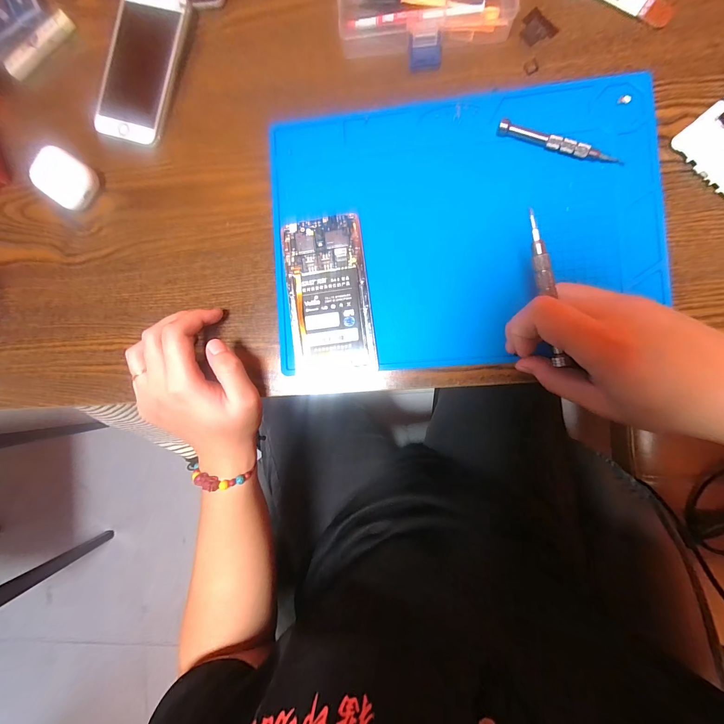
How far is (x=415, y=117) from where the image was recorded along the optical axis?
0.284 metres

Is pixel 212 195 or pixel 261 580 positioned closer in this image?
pixel 212 195

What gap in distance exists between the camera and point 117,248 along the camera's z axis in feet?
1.030

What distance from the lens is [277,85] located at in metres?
0.296

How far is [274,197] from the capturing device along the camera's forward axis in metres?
0.294

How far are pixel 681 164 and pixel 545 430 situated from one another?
0.358m

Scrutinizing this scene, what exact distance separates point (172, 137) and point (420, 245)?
25.8cm

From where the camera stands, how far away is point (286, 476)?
52.1cm

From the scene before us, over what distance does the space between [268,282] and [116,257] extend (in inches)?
6.12

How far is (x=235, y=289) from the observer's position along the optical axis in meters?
0.300

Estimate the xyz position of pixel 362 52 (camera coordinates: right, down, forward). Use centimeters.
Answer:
(0.1, -27.2, 28.4)

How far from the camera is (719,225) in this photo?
0.259m

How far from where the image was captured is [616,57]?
0.268 meters

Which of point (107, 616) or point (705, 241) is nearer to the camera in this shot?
point (705, 241)

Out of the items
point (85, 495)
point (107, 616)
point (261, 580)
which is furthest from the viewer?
point (107, 616)

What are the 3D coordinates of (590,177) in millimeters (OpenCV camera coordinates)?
(187, -152, 265)

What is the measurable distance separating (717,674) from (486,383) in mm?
461

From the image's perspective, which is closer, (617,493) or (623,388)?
(623,388)

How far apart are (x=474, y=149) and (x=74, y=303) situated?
39.7cm

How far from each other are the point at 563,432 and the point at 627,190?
36.6 cm

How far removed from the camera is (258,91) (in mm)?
298

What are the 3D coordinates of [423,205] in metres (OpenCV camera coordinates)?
(0.055, -0.139, 0.288)

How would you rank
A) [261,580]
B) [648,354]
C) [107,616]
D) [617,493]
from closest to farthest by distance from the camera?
[648,354]
[261,580]
[617,493]
[107,616]
